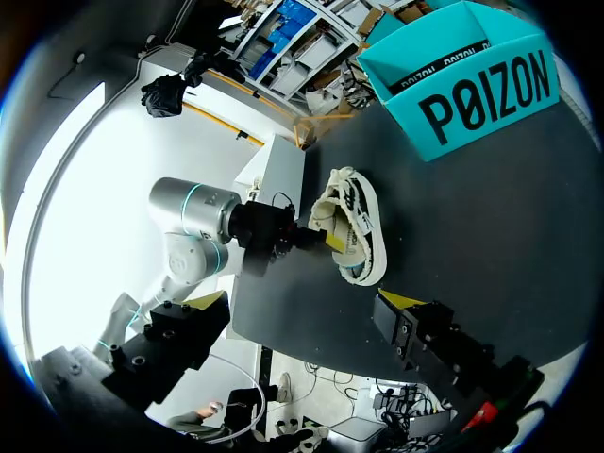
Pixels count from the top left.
Which is closest to the camera between point <302, 272> and point <140, 279>?
Answer: point <302, 272>
So how far is the shoe at <363, 222> from point <442, 160>?
Answer: ~7.5 inches
Could you estimate how far point <293, 211> is from the camera?
Answer: ~12.6 inches
At what distance from the camera does the shoe at <363, 222> appear?
Answer: ~12.6 inches
Along the optical axis, what's the offset from point <442, 160> to point <325, 378>?
Answer: ~30.7 inches
distance point <302, 272> and point <338, 301>
Answer: ~5.7 inches
